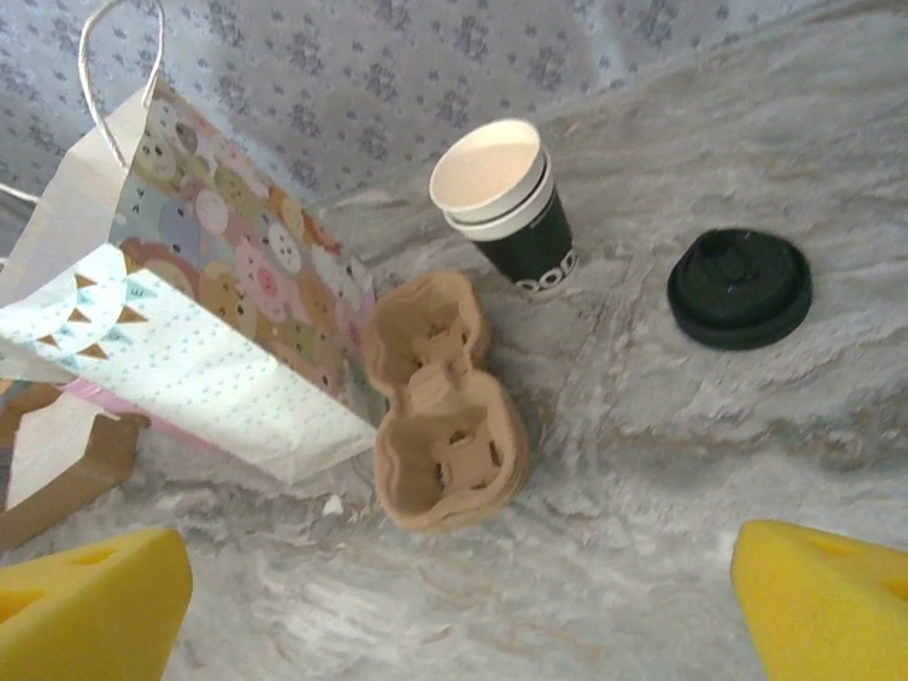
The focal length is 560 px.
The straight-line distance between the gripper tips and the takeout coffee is 38 centimeters.
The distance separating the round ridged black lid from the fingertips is 33 centimeters.
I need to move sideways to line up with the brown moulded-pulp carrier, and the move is 1 centimeter to the left.
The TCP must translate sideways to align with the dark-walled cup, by 6 centimeters to the right.
